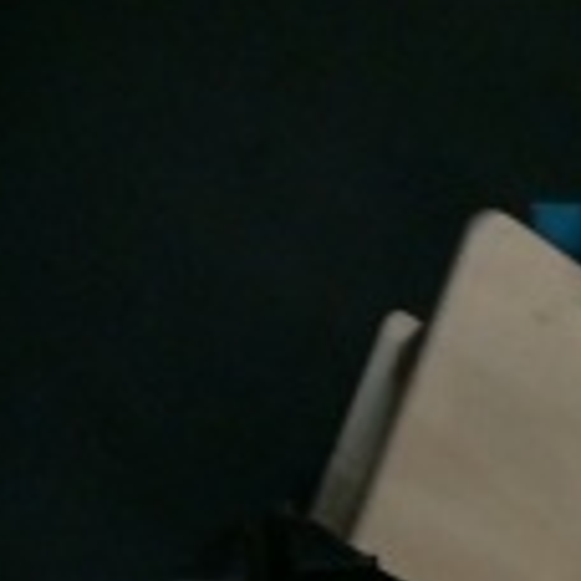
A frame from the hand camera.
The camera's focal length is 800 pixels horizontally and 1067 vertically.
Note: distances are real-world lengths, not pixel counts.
<question>How far is point x=287, y=323 away from point x=124, y=63?</question>
<answer>9.9 cm</answer>
<question>Less than 30 cm between the lens and point x=507, y=547?</question>
<answer>yep</answer>
<question>Estimate the camera's range to point x=471, y=160.</question>
<answer>32.2 cm</answer>
<question>I want to know how far point x=58, y=58 is from point x=471, y=160.</question>
<answer>16.3 cm</answer>
<question>Estimate how far from the lens point x=471, y=476 is.</question>
<answer>19.4 cm</answer>
<question>What's the length of the vector from point x=507, y=547 to point x=471, y=476?</question>
<answer>1.6 cm</answer>
